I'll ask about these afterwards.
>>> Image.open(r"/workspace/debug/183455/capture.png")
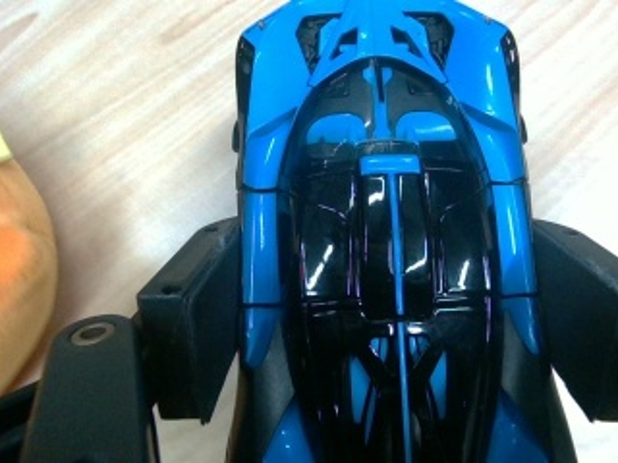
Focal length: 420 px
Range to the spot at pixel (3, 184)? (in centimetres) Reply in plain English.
13.7 cm.
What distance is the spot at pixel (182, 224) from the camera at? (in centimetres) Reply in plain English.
About 16.9 cm from the camera.
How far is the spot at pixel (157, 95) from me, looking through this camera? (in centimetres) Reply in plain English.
18.4 cm.
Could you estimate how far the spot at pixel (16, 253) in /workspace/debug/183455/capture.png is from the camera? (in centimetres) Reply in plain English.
Estimated at 13.1 cm.
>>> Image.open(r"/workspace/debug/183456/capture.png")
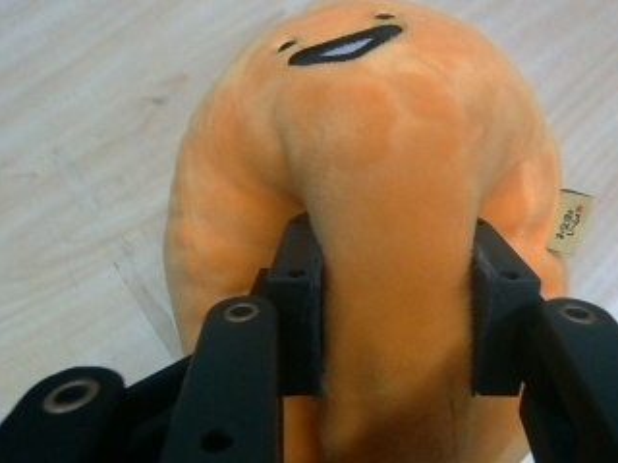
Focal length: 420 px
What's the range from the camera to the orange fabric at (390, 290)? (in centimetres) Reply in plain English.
The orange fabric at (390, 290) sits about 7.9 cm away.
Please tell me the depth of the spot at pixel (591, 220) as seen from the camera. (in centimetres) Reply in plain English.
The depth is 17.8 cm.
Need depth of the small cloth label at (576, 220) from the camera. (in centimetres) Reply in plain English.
About 17.2 cm from the camera.
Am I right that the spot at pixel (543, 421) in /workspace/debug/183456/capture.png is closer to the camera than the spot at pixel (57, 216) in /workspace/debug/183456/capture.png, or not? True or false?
true
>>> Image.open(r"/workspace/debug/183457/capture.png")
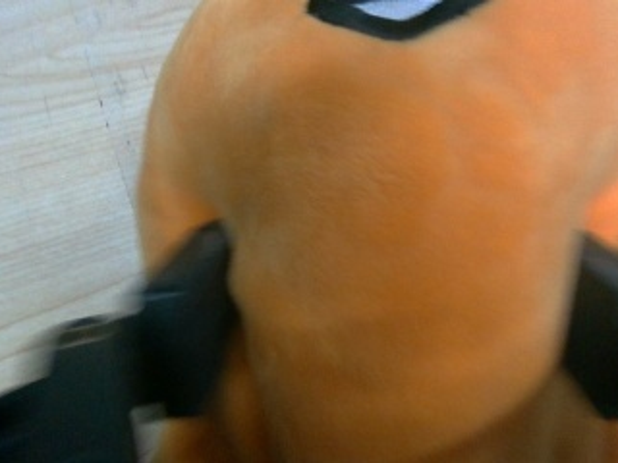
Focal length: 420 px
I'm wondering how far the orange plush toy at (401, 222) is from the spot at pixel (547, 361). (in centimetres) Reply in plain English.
Just about 3.9 cm.
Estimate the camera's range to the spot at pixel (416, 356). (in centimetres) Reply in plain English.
7.7 cm from the camera.
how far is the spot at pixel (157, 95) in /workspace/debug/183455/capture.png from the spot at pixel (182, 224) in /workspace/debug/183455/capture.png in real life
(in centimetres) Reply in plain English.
About 5.9 cm.
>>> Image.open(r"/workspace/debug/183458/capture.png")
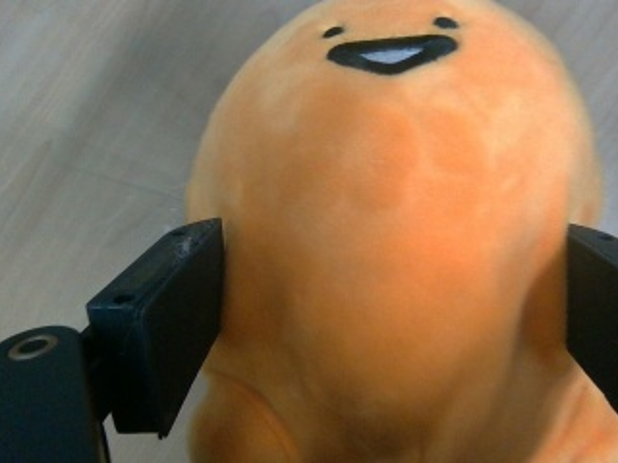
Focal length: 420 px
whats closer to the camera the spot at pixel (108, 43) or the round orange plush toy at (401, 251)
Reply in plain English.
The nearer one is the round orange plush toy at (401, 251).
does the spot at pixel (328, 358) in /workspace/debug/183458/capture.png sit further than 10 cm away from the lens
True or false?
false
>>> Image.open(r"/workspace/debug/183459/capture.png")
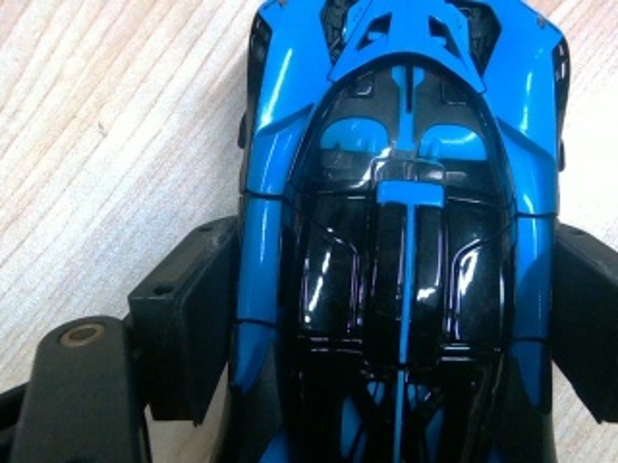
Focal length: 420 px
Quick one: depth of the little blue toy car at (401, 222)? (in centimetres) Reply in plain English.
Maybe 6.7 cm.
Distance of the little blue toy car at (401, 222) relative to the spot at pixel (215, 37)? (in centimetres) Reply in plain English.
Straight line: 8.0 cm.
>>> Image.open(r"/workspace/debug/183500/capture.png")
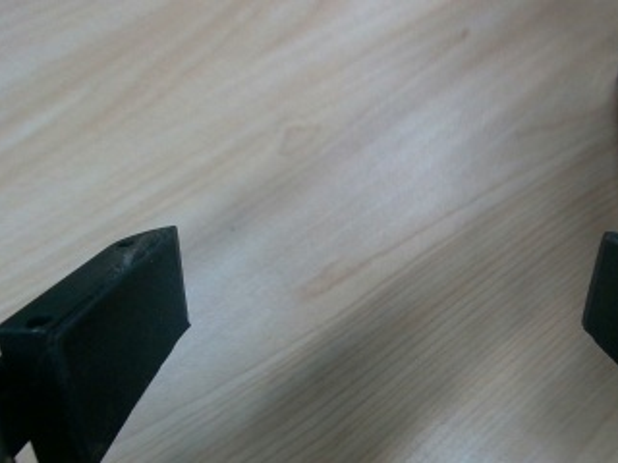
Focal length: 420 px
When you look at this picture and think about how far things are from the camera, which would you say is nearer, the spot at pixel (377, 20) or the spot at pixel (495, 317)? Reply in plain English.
The spot at pixel (495, 317), I think.
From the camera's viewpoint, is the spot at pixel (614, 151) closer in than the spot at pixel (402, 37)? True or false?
true
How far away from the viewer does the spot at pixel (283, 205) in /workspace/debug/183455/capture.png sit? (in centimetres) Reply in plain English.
It's roughly 8.7 cm from the lens.
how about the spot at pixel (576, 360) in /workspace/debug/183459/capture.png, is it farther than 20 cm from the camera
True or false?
false
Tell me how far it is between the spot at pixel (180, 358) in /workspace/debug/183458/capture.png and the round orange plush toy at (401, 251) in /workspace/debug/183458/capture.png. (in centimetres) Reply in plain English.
My estimate is 4.7 cm.
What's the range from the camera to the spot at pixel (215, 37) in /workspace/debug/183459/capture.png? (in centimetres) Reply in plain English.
Maybe 11.5 cm.
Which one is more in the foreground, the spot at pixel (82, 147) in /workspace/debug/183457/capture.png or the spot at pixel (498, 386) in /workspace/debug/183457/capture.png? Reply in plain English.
Looks like the spot at pixel (498, 386) in /workspace/debug/183457/capture.png.
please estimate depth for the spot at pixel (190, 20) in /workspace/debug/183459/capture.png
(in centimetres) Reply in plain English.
The depth is 11.6 cm.
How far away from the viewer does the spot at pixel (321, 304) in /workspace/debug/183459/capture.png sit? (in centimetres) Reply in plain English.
Maybe 7.0 cm.
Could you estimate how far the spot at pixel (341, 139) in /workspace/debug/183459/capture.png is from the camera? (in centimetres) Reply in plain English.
I'd estimate 7.3 cm.
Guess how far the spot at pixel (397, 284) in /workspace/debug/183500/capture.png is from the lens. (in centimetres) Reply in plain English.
It's 15.8 cm away.
